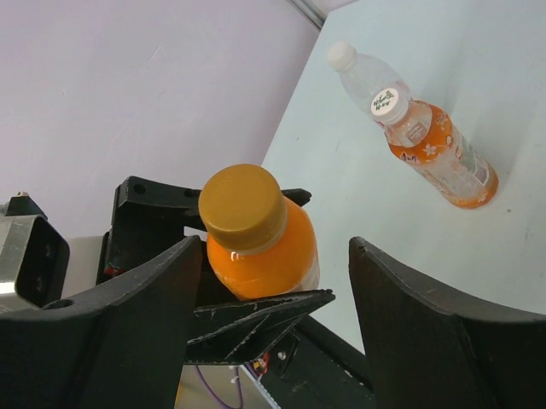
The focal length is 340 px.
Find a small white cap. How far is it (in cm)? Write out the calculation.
Pixel: (341, 55)
Edge pixels: (331, 46), (351, 66)
Size in the image = sqrt((351 - 331)^2 + (66 - 46)^2) = 28 px
Real size: about 3.4 cm
Depth = focal length * real size / size in the image = 340 * 3.4 / 28 = 41.3 cm
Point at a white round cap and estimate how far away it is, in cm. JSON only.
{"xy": [390, 102], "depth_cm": 29.8}
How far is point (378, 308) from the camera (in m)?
0.11
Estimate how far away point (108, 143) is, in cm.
70.6
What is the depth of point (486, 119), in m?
0.46
